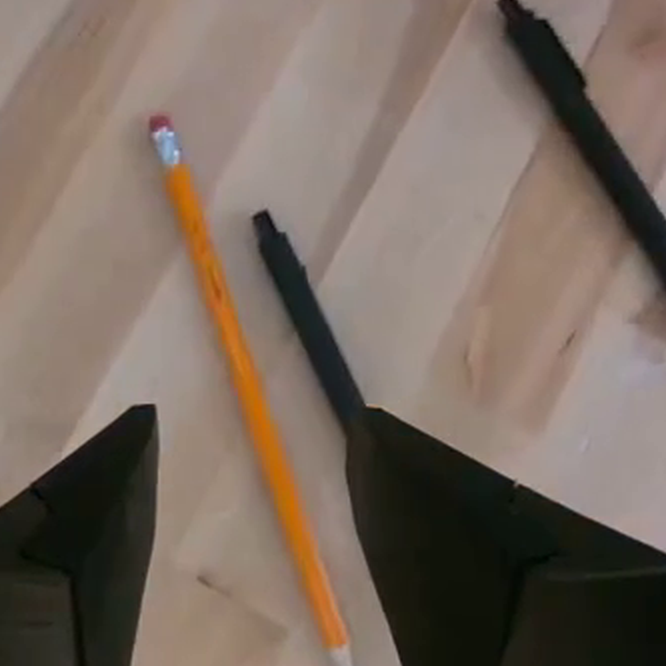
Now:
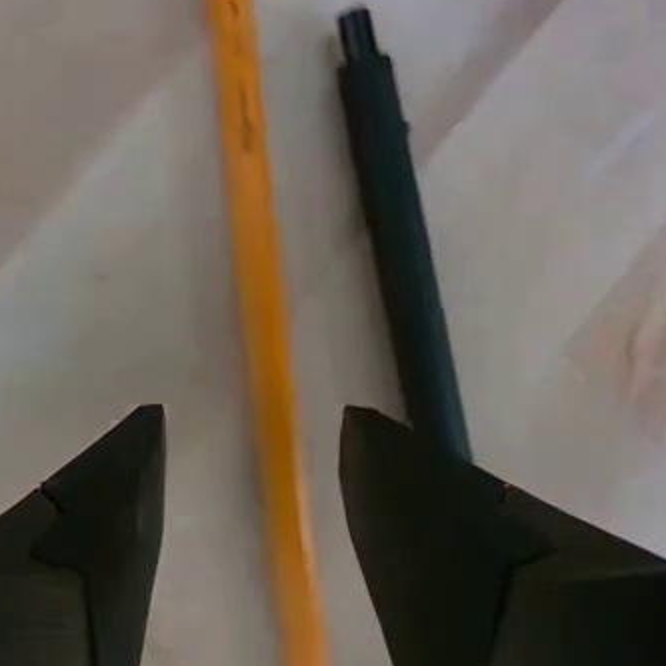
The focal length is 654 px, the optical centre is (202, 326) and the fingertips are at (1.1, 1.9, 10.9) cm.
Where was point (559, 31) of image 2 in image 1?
[379, 192]
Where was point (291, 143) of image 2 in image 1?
[242, 289]
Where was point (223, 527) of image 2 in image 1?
[247, 510]
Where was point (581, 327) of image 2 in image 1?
[433, 355]
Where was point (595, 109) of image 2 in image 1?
[410, 230]
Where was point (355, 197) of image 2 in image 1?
[284, 310]
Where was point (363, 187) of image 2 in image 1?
[287, 304]
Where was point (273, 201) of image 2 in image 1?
[239, 323]
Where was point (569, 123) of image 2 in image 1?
[397, 241]
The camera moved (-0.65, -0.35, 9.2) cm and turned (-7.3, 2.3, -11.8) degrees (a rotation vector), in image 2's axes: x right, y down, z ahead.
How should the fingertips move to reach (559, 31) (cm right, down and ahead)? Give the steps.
Same point in image 1: (379, 192)
Lens distortion: small
Without the rotation = (379, 192) rotated by (7.3, -2.3, 11.8) degrees = (389, 143)
Shift in x = 389 − 559 = -170 px
Pixels from centre = 389 − 202 = 187 px
Depth = (focal length × move right − pixels from centre × move ahead) / shift = (654 × (-0.65) − 187 × 9.2) / (-170) = (-425.1 − 1720.4) / (-170) = -2145.5 / (-170) = 12.6 cm
Right of the camera ≈ 7.0 cm
Down from the camera ≈ -5.8 cm
From the fingertips = (right, down, depth) − fingertips = (7.0, -5.8, 12.6) − (1.1, 1.9, 10.9) = (5.9, -7.7, 1.7) cm
Is that point where the fingertips would close? no
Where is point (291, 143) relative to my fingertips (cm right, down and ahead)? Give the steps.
Same point in image 1: (242, 289)
Lens distortion: small
Without the rotation = (242, 289) rotated by (7.3, -2.3, 11.8) degrees = (232, 212)
Shift in y = 212 − 143 = 69 px
Pixels from centre = 212 − 326 = -114 px
Depth = (focal length × move down − pixels from centre × move ahead) / shift = (654 × (-0.35) − (-114) × 9.2) / 69 = (-228.9 − (-1048.8)) / 69 = 819.9 / 69 = 11.9 cm
Right of the camera = (x − centre x) × depth / focal length = (291 − 202) × 11.9 / 654 = 1.6 cm
Down from the camera = (y − centre y) × depth / focal length = (143 − 326) × 11.9 / 654 = -3.3 cm
From the fingertips = (right, down, depth) − fingertips = (1.6, -3.3, 11.9) − (1.1, 1.9, 10.9) = (0.5, -5.2, 1.0) cm
Is that point where the fingertips would close? no
